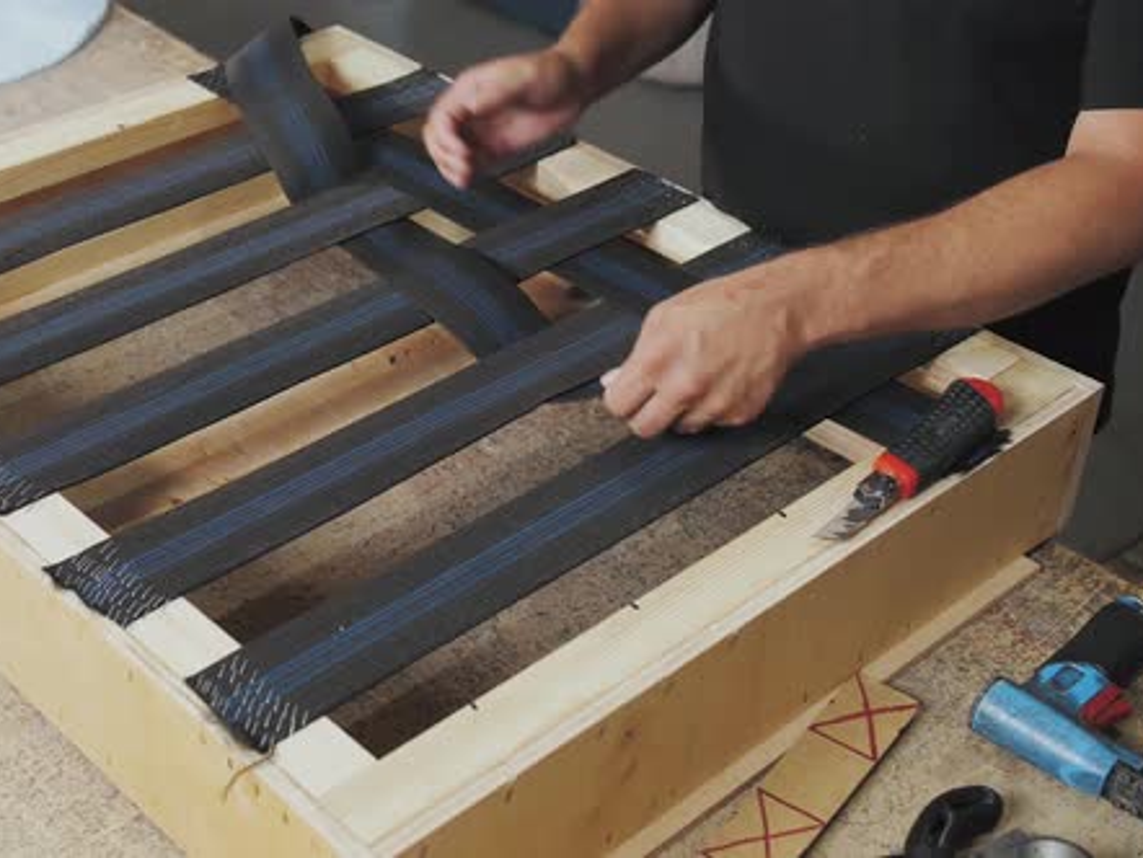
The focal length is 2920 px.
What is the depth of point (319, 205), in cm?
195.6
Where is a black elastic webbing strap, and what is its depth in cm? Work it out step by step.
Location: (518, 554)
Edge pixels: (218, 714), (947, 337)
Apparent span = √((947 - 218)² + (714 - 337)²) = 821 px
Real span ≈ 45.0 cm
Depth = focal length × real span / apparent span = 2920 × 45.0 / 821 = 160.0 cm
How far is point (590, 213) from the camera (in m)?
1.96
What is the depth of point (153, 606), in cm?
157.7
